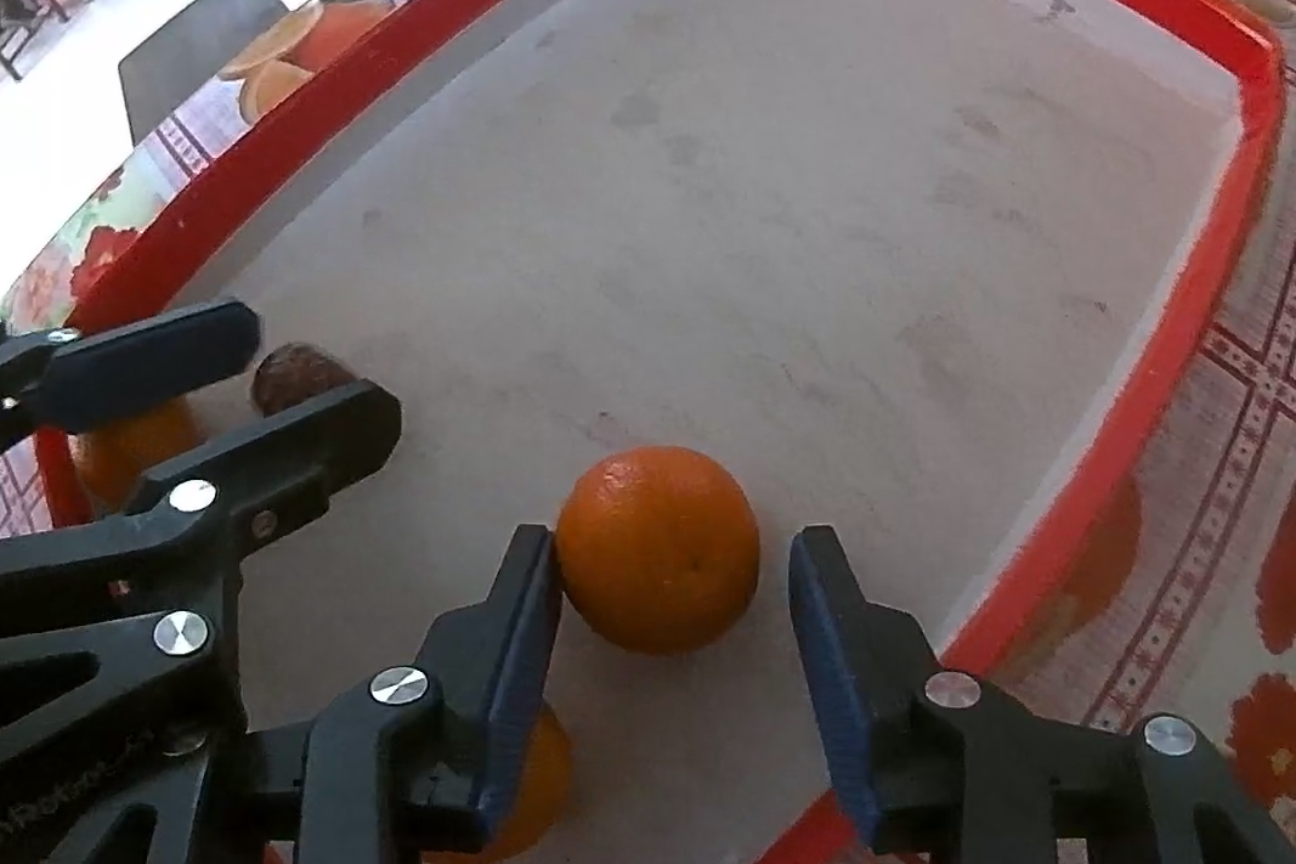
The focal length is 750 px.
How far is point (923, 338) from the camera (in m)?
0.14
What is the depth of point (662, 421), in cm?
14.6
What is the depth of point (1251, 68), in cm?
14.2
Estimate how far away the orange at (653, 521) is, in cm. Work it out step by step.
Physical span ≈ 3.3 cm
Edge pixels: (639, 449), (679, 652)
Span in pixels = √((679 - 639)² + (652 - 449)²) = 207 px
Distance from the camera = focal length × physical span / span in pixels = 750 × 3.3 / 207 = 12.0 cm
